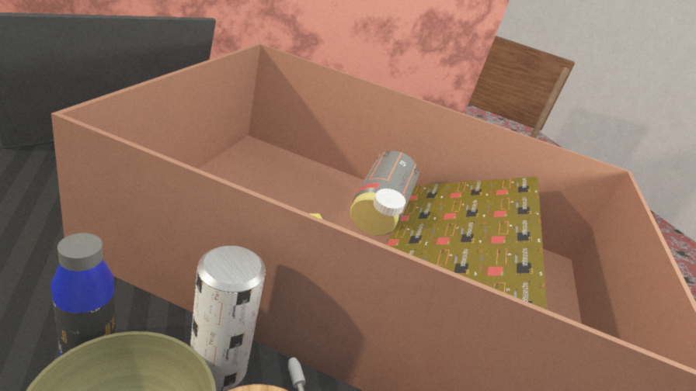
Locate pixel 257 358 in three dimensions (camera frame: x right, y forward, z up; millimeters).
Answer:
(-89, 460, -162)

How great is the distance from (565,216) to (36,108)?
0.78 metres

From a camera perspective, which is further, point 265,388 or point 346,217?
point 346,217

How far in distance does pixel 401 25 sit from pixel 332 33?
0.16 metres

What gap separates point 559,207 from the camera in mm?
719

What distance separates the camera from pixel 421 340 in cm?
40.5

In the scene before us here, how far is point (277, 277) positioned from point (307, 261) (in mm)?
39

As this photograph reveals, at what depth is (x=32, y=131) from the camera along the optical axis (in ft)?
2.14

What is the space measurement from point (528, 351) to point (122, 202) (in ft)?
1.28

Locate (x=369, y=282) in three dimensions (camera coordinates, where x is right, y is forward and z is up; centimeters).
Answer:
(1.8, 39.5, -7.3)

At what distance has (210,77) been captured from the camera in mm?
652

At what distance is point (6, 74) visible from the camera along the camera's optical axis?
1.913 feet

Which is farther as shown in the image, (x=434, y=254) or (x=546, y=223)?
(x=546, y=223)

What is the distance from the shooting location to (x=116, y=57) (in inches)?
26.18

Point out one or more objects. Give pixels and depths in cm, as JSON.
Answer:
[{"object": "bottle", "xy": [82, 292], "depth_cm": 36.1}, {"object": "laptop", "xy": [85, 63], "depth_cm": 64.0}, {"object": "cap", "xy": [389, 202], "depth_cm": 57.1}, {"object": "can", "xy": [227, 311], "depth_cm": 36.1}]

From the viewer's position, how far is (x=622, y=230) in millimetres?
607

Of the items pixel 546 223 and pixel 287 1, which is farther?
pixel 287 1

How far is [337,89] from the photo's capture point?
0.75m
